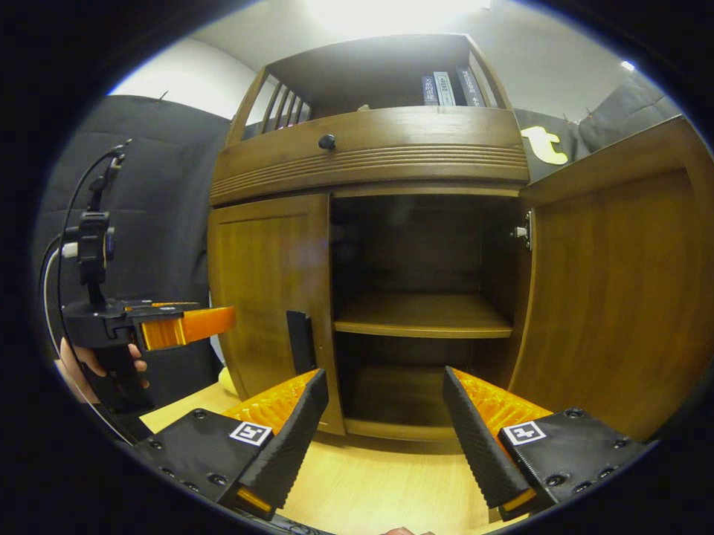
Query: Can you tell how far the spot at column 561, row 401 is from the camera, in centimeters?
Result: 12.7 centimeters
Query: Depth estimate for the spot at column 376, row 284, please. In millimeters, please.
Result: 682 millimeters
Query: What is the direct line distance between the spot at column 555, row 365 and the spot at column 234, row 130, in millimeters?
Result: 719 millimeters
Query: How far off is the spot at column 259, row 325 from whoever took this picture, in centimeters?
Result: 39.5 centimeters
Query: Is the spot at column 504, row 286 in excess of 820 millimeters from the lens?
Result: no
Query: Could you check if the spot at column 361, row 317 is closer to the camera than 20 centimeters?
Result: no
